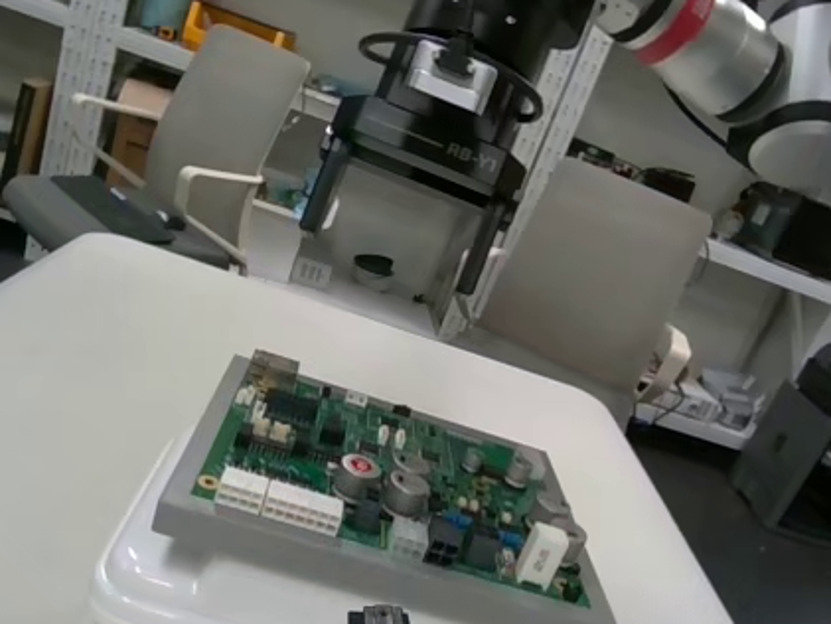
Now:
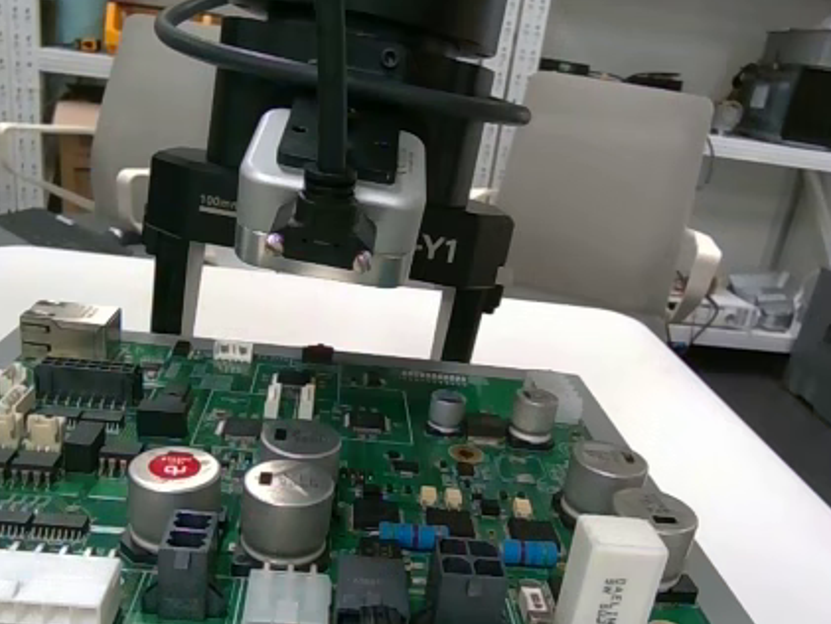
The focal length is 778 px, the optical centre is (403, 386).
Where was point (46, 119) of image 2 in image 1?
[113, 94]
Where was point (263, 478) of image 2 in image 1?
[399, 478]
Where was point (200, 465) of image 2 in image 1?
[371, 467]
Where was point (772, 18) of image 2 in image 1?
hidden
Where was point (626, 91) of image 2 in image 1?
[638, 190]
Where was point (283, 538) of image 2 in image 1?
[406, 506]
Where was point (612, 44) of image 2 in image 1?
[639, 137]
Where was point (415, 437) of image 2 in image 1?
[455, 471]
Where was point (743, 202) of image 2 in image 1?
[727, 304]
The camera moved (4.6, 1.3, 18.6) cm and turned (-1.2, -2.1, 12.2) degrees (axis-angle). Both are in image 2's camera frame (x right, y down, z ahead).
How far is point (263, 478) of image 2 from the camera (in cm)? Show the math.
In image 1: (399, 478)
Lens distortion: small
Without the rotation = (399, 478) rotated by (1.2, 2.1, -12.2) degrees = (445, 457)
Shift in x = 445 - 263 = 182 px
Pixels from centre = 445 - 403 = 42 px
Depth = (focal length * move right - pixels from centre * move ahead) / shift = (778 * 4.6 - 42 * 18.6) / 182 = (3578.8 - 781.2) / 182 = 2797.6 / 182 = 15.4 cm
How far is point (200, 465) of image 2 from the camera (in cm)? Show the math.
In image 1: (371, 467)
Lens distortion: small
Without the rotation = (371, 467) rotated by (1.2, 2.1, -12.2) degrees = (415, 453)
Shift in x = 415 - 200 = 215 px
Pixels from centre = 415 - 403 = 12 px
Depth = (focal length * move right - pixels from centre * move ahead) / shift = (778 * 4.6 - 12 * 18.6) / 215 = (3578.8 - 223.2) / 215 = 3355.6 / 215 = 15.6 cm
